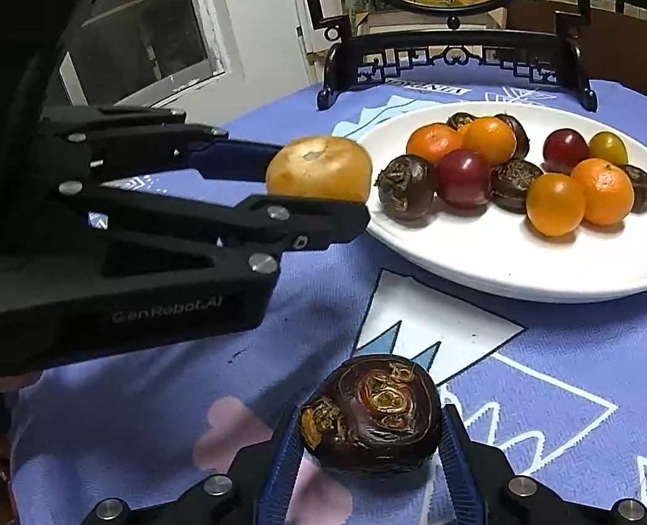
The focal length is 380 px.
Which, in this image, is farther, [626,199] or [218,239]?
[626,199]

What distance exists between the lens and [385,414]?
3.98 inches

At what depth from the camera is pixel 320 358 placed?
0.600ft

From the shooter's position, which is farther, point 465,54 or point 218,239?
point 465,54

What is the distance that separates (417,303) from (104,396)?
0.639 ft

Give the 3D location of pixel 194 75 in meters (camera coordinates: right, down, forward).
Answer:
(-0.510, -0.731, 1.281)

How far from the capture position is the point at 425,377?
0.112m

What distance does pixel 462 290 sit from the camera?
0.641ft

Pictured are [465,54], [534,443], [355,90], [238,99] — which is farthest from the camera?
[238,99]

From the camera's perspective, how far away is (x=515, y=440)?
0.125 meters

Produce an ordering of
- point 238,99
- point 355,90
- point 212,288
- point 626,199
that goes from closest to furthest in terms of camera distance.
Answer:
point 212,288
point 626,199
point 355,90
point 238,99

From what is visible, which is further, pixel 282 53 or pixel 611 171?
pixel 282 53

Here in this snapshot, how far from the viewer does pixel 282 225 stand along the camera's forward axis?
109 mm

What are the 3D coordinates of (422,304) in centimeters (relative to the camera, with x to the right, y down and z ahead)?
(5.2, 2.2, 19.3)

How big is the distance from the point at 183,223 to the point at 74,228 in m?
0.030

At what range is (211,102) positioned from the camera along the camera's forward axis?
129.8 centimetres

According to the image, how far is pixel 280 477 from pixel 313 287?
0.476 feet

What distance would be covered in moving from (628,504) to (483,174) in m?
0.198

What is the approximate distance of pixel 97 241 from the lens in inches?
2.81

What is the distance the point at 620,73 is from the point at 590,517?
1.265 meters

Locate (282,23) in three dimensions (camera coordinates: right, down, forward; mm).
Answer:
(-191, -961, 1292)

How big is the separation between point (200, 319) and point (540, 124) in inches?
13.55

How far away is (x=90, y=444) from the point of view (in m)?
0.169
